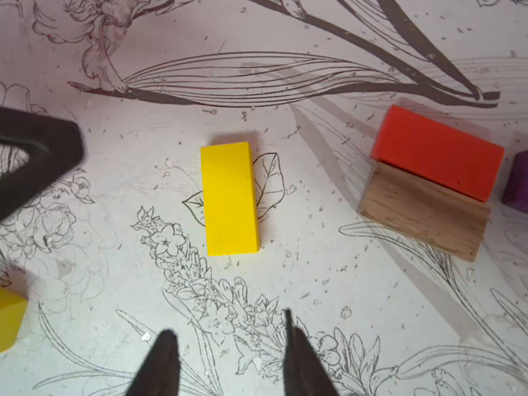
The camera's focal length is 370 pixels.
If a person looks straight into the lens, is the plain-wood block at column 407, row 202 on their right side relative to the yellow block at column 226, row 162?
no
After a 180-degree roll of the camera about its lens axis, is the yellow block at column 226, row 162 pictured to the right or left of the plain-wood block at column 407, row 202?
right
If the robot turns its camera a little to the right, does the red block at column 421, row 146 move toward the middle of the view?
yes
